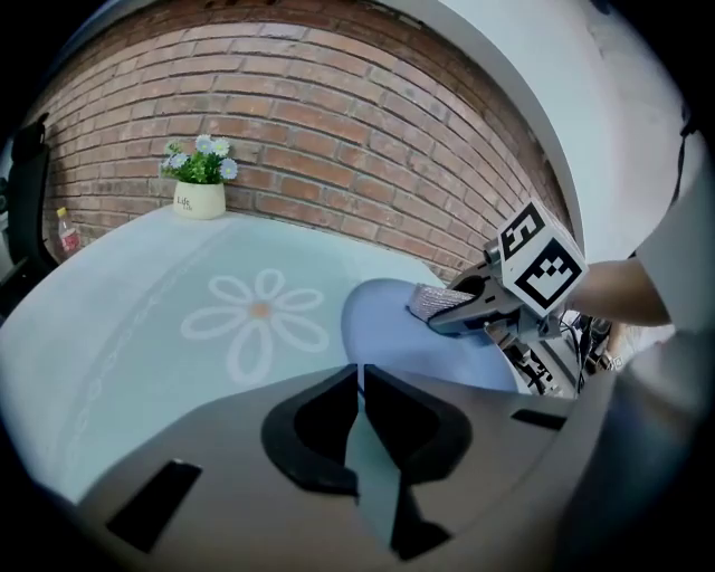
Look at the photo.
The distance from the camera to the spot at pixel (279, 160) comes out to 0.332 m.
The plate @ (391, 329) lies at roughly 0.210 m from the camera.
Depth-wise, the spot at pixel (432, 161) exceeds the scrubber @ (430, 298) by 0.189 m.
